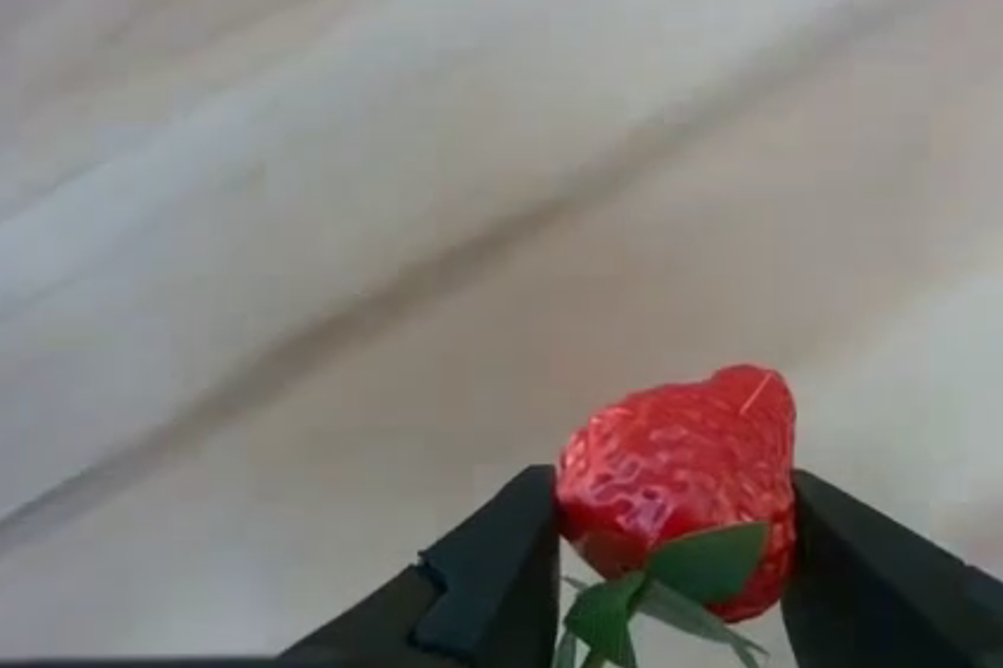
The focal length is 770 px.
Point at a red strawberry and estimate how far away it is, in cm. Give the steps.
Pixel: (674, 465)
Endpoints: (558, 497), (793, 492)
Span in pixels = √((793 − 558)² + (497 − 492)²) = 235 px
True span ≈ 2.9 cm
Distance = focal length × true span ÷ span in pixels = 770 × 2.9 ÷ 235 = 9.5 cm
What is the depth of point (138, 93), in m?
0.113
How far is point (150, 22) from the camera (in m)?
0.111
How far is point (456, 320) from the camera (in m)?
0.125
